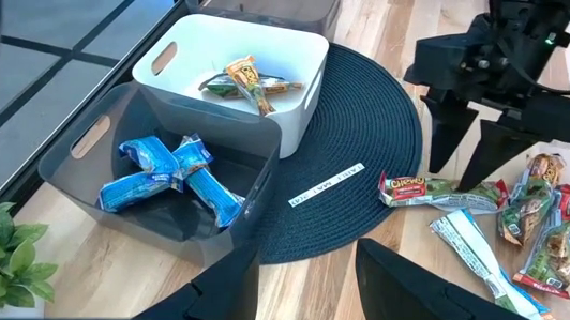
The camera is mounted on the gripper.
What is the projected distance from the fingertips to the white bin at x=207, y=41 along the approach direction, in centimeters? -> Roughly 40.3 cm
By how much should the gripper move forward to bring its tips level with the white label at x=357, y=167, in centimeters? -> Roughly 28.4 cm
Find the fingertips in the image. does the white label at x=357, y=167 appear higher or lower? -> Higher
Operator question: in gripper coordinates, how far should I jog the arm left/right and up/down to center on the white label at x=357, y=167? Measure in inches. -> Right by 3.1 in, then down by 1.9 in
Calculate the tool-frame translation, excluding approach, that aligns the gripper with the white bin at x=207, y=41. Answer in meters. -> Left by 0.105 m, then up by 0.092 m
